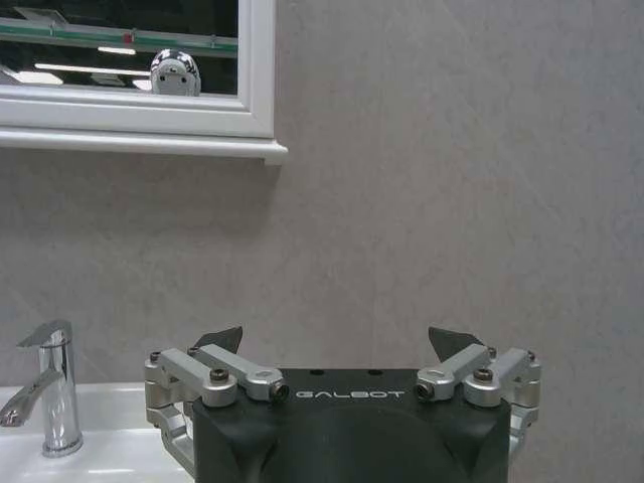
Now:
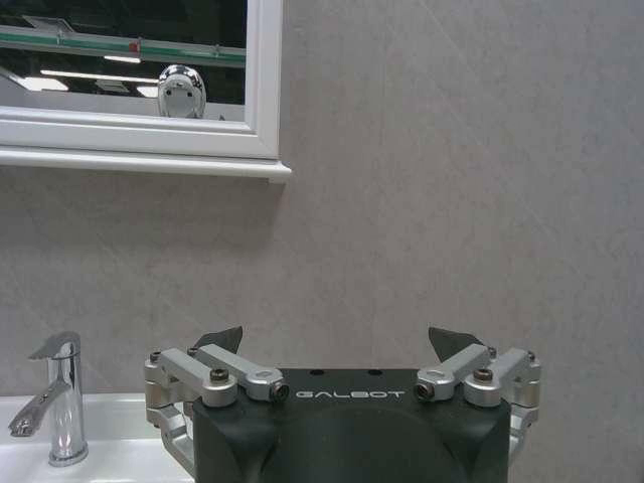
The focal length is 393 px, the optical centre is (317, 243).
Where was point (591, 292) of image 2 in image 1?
[596, 275]
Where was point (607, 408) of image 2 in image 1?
[612, 392]
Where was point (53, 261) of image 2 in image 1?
[43, 247]
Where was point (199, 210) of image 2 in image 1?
[193, 194]
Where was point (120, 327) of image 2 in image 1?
[113, 315]
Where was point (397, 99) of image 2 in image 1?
[397, 76]
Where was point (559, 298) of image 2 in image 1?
[564, 281]
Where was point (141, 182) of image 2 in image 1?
[132, 165]
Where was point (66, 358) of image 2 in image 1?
[58, 347]
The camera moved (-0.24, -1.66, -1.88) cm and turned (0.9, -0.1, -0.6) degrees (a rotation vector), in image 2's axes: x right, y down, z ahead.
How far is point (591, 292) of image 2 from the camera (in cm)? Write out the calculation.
Same point in image 1: (596, 275)
Lens distortion: small
With the camera's turn undone = (596, 275) rotated by (-0.9, 0.1, 0.6) degrees = (597, 284)
Parallax in y = 284 - 292 = -8 px, too small to triangulate
Depth ≈ 73.9 cm
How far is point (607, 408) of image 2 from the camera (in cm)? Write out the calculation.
Same point in image 1: (612, 392)
Lens distortion: small
With the camera's turn undone = (612, 392) rotated by (-0.9, 0.1, 0.6) degrees = (613, 402)
Parallax in x = 613 - 607 = 6 px, too small to triangulate
Depth ≈ 76.3 cm
